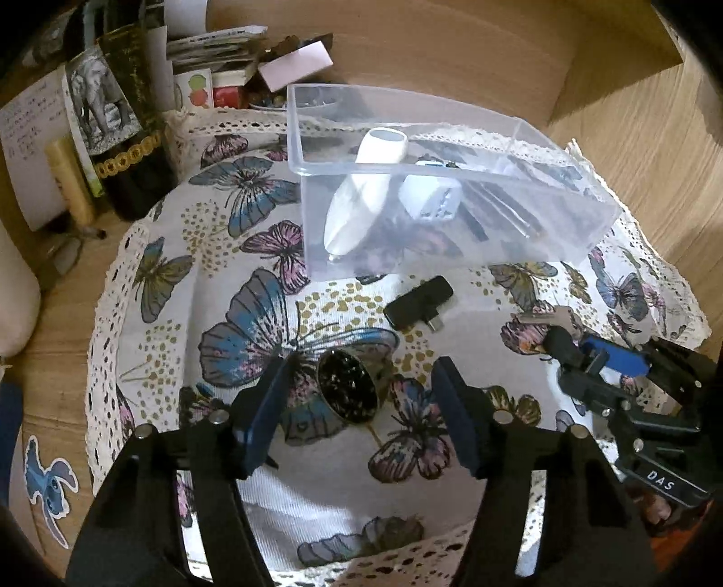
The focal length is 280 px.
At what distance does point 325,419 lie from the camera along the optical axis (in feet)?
0.37

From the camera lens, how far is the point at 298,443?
104 millimetres

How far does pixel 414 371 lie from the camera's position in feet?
0.43

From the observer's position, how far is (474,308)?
0.16 m

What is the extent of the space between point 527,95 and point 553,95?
0.07 m

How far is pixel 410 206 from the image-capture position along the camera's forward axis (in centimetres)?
12.0

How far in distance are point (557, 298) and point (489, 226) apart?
0.311 feet

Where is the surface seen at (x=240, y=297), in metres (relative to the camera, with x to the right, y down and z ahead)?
(-0.065, 0.003, 0.138)

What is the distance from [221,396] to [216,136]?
0.23m

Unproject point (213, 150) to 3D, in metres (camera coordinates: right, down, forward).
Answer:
(-0.139, -0.133, 0.209)

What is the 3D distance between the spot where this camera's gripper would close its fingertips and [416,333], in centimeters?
3.5

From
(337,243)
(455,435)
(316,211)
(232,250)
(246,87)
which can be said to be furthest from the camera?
(246,87)

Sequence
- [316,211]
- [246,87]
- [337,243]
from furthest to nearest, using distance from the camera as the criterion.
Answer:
[246,87] > [337,243] > [316,211]

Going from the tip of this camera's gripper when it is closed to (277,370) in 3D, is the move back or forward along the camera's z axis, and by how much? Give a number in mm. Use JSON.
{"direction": "back", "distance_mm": 32}

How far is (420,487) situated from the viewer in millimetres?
97

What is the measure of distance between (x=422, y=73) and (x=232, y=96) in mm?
266

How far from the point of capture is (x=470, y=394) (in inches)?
3.28

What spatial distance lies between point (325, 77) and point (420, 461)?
402mm

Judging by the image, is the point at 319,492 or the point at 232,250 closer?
the point at 319,492

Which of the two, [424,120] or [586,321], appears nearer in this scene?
[586,321]

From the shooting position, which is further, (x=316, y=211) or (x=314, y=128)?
(x=314, y=128)

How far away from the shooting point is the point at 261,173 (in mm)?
204

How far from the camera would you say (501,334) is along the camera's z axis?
152 millimetres

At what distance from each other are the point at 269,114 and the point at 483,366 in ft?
0.90

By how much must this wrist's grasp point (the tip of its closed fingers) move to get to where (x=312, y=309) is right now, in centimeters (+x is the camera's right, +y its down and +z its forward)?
(-2.5, -2.6, 1.1)

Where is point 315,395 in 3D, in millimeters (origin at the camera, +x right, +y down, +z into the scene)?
(-21, 47, 118)

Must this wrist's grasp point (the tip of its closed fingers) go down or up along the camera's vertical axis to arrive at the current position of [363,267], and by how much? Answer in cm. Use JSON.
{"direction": "up", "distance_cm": 4.9}
